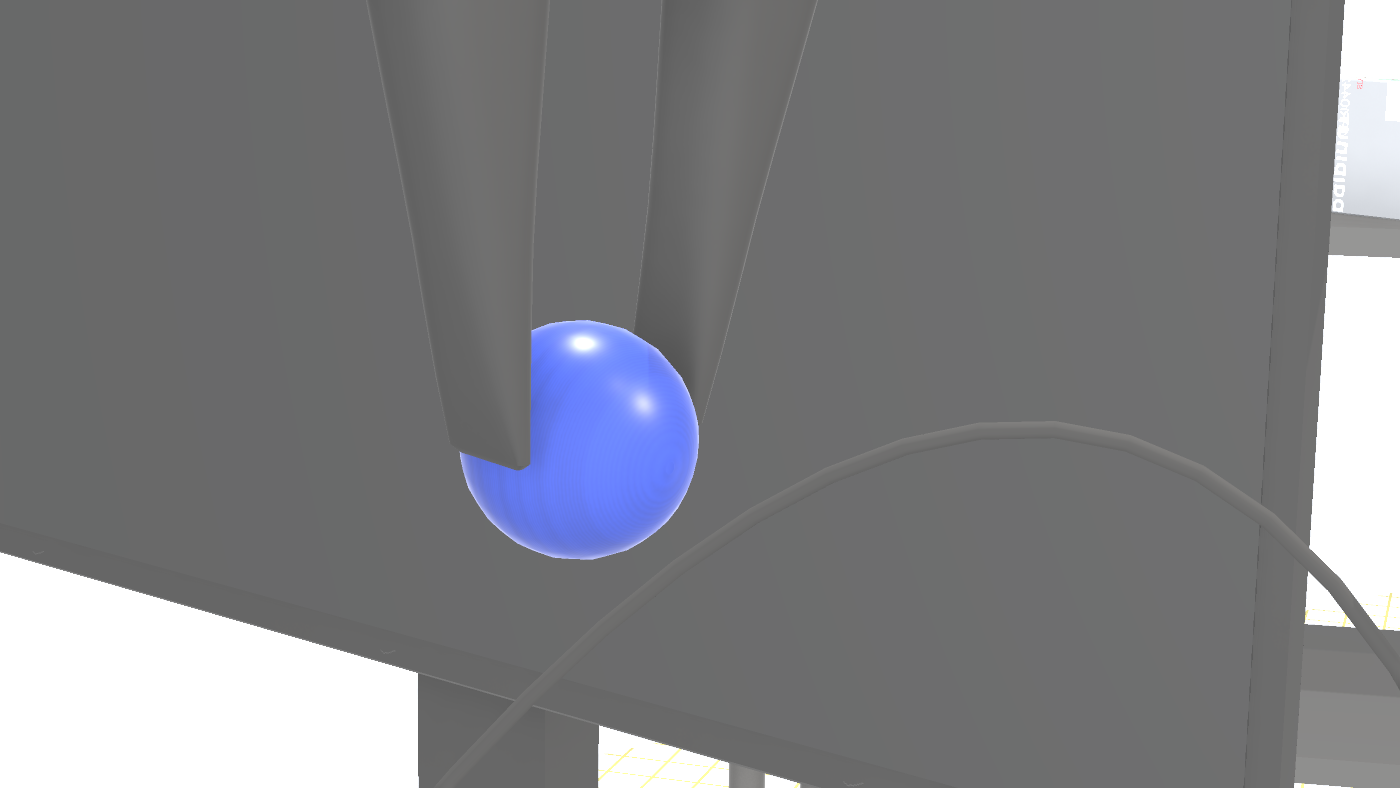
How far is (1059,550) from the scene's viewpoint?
2.018 ft

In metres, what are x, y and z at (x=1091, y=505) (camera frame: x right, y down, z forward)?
(0.096, 0.027, 0.607)

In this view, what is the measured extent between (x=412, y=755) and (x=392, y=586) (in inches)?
83.75

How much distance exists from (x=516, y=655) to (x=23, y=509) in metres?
0.243

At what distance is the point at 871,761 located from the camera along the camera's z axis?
66.2cm

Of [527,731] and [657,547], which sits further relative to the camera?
[527,731]

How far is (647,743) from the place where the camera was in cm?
303.8

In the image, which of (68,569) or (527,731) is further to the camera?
(68,569)

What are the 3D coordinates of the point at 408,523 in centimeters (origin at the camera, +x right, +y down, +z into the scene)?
(-9.0, 4.0, 76.3)

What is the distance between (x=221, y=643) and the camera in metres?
2.698

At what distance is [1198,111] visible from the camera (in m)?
0.574

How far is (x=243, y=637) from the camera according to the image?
271.1 centimetres

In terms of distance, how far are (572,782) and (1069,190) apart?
27.2 cm

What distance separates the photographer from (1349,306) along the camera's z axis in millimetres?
3599

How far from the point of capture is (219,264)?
0.802m

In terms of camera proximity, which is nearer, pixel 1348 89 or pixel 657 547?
pixel 657 547

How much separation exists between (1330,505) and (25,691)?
1.962 metres
